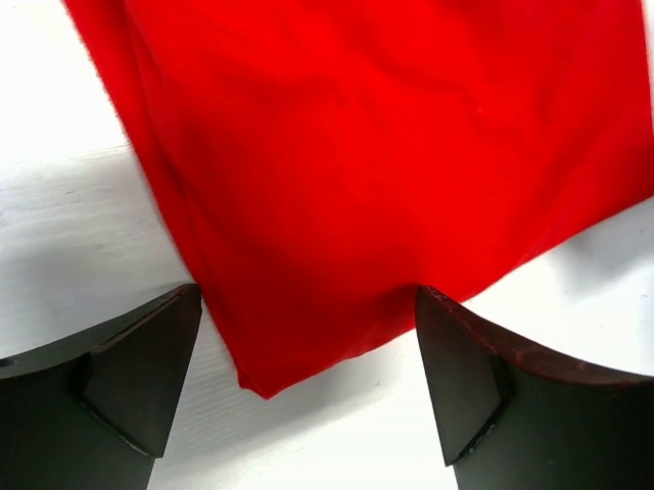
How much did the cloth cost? I can't tell what the cloth cost from this photo.
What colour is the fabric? The fabric is bright red.
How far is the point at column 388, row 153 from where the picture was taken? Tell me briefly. Maybe 16.4 centimeters.
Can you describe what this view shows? A piece of smooth cloth lies on a pale surface, with one corner pointing down between two dark gripper fingers. The cloth runs out of view at the top, and soft shadows fall on the surface around it.
